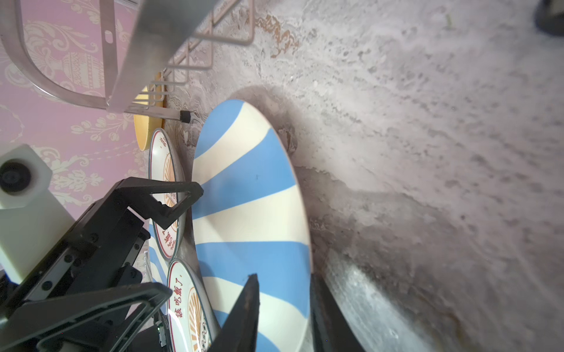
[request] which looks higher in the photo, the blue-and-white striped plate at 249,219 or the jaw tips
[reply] the blue-and-white striped plate at 249,219
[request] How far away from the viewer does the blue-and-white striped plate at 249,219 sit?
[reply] about 6.3 inches
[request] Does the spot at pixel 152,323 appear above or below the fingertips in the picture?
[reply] below
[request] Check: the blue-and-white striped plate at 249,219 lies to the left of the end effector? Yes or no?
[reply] yes
